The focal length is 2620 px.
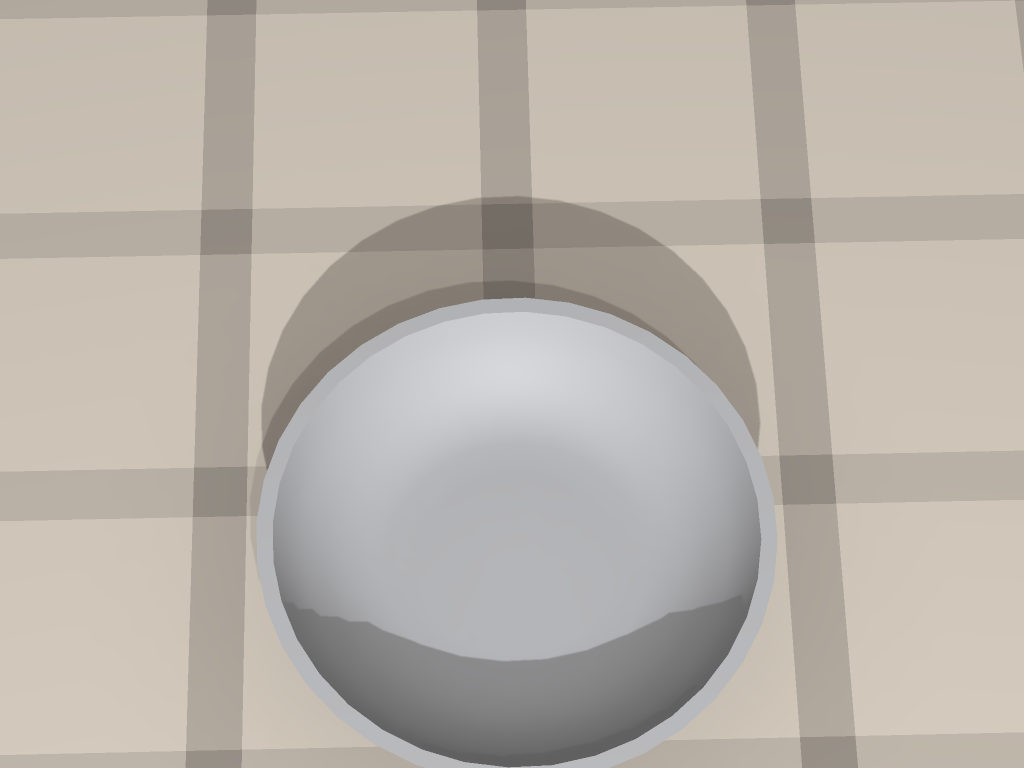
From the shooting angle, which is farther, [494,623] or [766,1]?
[766,1]

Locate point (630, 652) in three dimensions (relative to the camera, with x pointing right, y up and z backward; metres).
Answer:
(0.022, -0.050, -0.488)

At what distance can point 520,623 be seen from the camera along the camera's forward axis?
491mm

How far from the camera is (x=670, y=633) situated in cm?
48.7

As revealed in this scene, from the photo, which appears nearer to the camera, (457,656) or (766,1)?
(457,656)

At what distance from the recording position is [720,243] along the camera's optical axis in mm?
529

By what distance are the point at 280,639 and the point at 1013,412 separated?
0.497 ft

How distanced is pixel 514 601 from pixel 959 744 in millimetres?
87

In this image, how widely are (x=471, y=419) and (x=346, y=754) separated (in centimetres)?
6.9

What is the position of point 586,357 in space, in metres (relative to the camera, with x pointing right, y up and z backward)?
(0.014, 0.005, -0.503)

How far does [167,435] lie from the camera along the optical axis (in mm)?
511

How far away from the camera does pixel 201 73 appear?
21.46 inches

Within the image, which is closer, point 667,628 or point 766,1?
point 667,628

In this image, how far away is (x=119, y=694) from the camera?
1.603ft

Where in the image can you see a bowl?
(516, 538)

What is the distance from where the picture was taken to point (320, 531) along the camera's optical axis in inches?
19.36

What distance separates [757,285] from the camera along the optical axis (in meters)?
0.525

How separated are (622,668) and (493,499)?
0.042 metres
